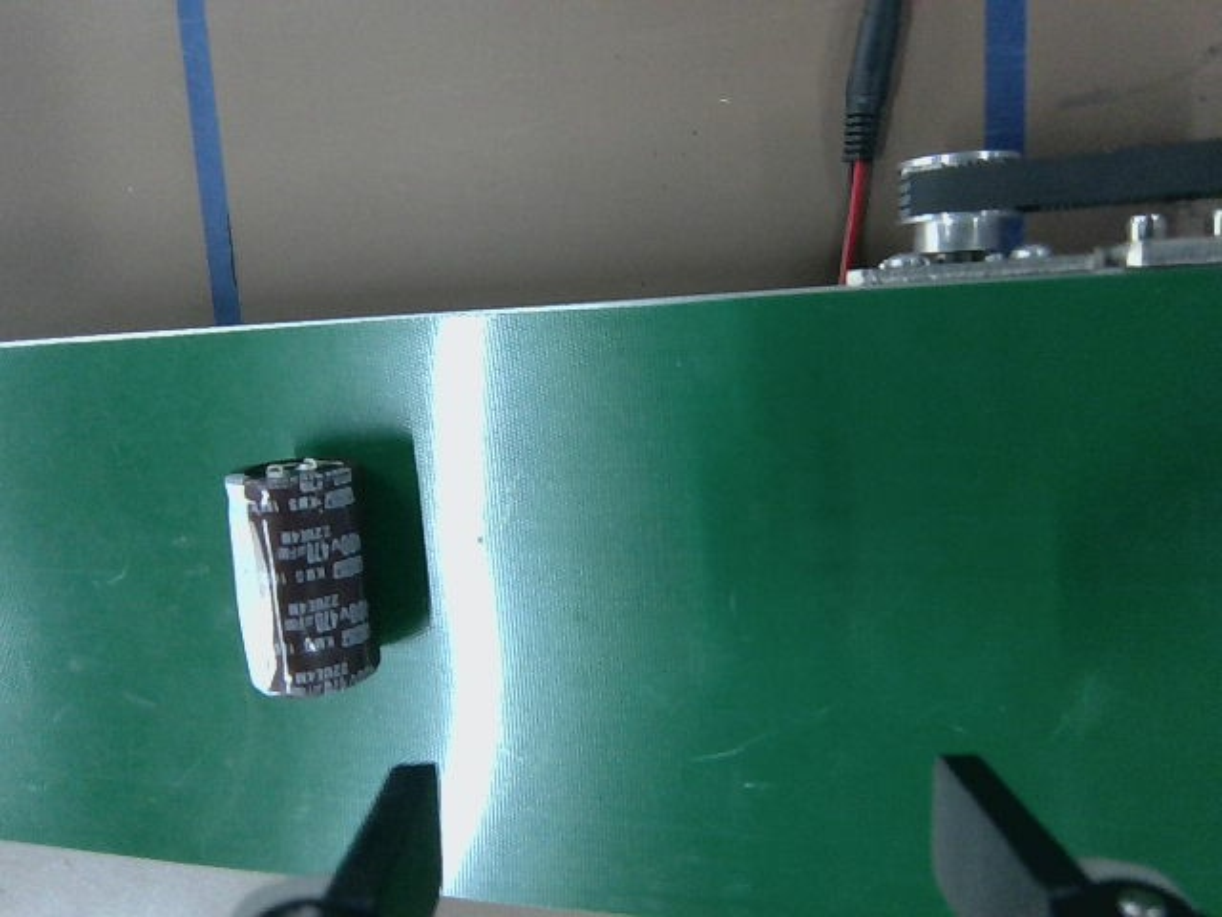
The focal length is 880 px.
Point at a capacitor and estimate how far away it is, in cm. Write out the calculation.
Location: (306, 579)
Edges: (234, 587), (363, 569)
Size in pixels = sqrt((363 - 234)^2 + (587 - 569)^2) = 130 px
Actual size: about 3.0 cm
Depth = focal length * actual size / size in pixels = 880 * 3.0 / 130 = 20.3 cm
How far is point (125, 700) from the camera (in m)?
0.251
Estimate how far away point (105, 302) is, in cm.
30.9
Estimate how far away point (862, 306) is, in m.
0.185
